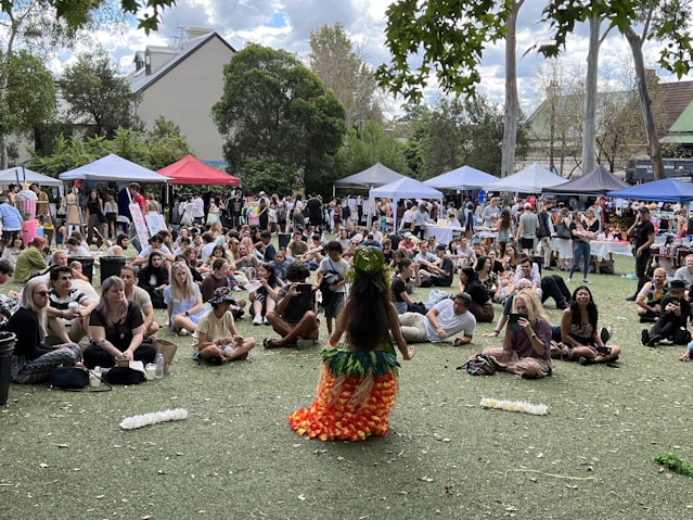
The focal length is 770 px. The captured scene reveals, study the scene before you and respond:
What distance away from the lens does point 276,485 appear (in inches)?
215

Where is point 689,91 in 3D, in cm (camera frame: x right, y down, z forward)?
(2379, -1167, 5267)

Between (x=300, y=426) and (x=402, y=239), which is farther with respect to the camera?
(x=402, y=239)

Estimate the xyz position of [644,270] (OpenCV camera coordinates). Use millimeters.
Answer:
(6376, 229, 16376)

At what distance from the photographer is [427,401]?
770 cm

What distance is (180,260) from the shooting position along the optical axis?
1202 centimetres

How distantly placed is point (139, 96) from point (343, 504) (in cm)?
4285

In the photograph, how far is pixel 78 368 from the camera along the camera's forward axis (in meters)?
7.84

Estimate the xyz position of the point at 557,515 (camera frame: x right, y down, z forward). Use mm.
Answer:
(1380, 1659, 5063)

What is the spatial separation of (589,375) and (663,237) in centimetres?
1190

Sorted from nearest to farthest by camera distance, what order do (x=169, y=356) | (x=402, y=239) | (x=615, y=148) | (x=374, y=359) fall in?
(x=374, y=359)
(x=169, y=356)
(x=402, y=239)
(x=615, y=148)

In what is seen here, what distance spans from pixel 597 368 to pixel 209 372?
4.61 m

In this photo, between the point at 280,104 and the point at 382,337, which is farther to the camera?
the point at 280,104

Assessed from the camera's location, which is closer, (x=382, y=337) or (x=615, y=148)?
(x=382, y=337)

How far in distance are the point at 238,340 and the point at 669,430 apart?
196 inches

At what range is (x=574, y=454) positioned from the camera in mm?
6219

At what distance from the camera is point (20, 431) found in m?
6.47

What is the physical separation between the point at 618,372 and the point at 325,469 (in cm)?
481

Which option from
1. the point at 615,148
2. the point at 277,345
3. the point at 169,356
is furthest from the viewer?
the point at 615,148

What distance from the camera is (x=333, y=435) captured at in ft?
20.9

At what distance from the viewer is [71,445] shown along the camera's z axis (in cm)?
619

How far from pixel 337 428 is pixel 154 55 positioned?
47.9 metres

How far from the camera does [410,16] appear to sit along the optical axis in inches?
261
